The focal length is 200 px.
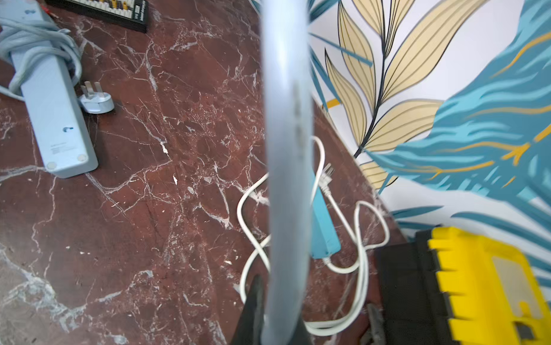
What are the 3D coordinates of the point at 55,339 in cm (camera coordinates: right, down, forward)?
(-22.5, 15.9, 19.9)

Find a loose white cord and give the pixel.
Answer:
(359, 257)

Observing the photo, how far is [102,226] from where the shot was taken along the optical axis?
0.813 feet

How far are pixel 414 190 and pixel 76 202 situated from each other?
0.638m

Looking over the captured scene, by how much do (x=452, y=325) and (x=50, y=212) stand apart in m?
0.530

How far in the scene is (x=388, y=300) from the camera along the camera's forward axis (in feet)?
1.285

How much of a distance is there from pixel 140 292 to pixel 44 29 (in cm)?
33.8

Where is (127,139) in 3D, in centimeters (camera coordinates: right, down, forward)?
(-22.7, -4.7, 29.7)

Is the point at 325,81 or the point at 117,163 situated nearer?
the point at 117,163

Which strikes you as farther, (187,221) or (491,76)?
(491,76)

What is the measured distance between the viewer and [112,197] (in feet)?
0.863

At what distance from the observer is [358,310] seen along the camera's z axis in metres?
0.330

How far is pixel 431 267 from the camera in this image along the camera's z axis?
1.055 ft

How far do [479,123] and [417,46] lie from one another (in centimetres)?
17.7

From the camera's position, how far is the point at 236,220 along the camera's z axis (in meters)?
0.332

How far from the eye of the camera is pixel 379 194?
56.0 centimetres

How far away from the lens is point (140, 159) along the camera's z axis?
0.296m

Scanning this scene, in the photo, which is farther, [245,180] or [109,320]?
[245,180]
